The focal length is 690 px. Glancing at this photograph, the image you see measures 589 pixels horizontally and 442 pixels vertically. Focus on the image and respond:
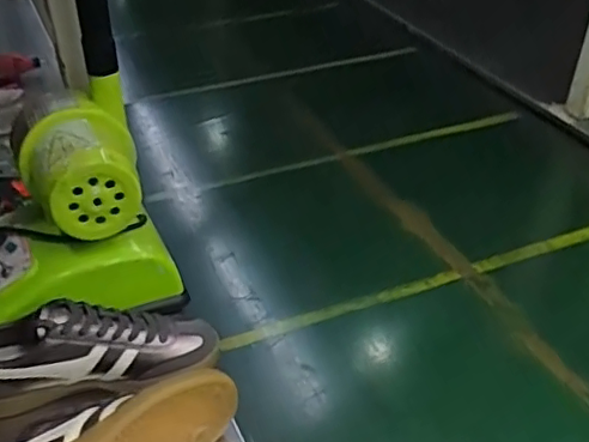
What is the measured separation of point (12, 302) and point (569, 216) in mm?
929

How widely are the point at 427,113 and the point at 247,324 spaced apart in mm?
586

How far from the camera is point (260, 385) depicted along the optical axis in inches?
29.41

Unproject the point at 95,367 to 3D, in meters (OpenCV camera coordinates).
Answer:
(-0.204, 0.149, 0.688)

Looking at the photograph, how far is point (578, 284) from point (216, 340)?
25.70 inches

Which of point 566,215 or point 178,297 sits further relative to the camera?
point 566,215

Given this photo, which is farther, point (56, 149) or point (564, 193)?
point (564, 193)

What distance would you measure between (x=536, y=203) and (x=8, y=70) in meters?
1.070

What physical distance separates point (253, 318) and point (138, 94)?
0.893 metres

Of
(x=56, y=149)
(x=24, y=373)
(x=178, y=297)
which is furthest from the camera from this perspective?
(x=178, y=297)

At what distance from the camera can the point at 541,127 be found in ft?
4.018

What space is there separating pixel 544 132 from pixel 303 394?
2.379 feet

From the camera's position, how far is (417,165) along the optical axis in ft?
3.932

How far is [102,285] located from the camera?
0.766m

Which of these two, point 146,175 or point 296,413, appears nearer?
point 296,413

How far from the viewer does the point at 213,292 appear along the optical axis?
888 millimetres

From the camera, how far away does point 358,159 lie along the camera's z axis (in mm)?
1170

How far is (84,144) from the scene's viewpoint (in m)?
0.740

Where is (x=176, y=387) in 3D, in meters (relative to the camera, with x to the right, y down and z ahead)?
(-0.106, 0.149, 0.604)

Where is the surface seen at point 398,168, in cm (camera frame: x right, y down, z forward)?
(17.5, -8.7, 118.5)

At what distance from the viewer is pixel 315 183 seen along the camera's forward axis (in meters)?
1.142

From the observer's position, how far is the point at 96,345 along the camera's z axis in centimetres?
67.9

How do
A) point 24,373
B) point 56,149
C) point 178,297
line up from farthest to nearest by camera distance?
point 178,297
point 56,149
point 24,373
